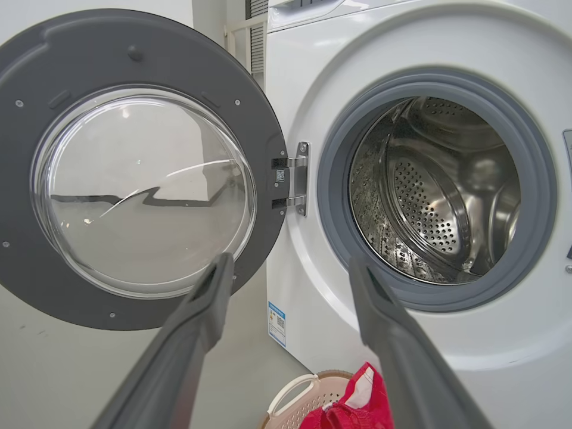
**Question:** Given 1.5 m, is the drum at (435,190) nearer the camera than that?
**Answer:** Yes.

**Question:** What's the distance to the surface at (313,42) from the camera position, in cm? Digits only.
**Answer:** 51.3

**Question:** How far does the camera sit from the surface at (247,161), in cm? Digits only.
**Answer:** 53.1

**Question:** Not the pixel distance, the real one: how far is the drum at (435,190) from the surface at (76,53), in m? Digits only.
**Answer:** 0.815

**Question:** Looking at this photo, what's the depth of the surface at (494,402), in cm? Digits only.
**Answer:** 39.1

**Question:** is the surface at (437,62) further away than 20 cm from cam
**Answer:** Yes.

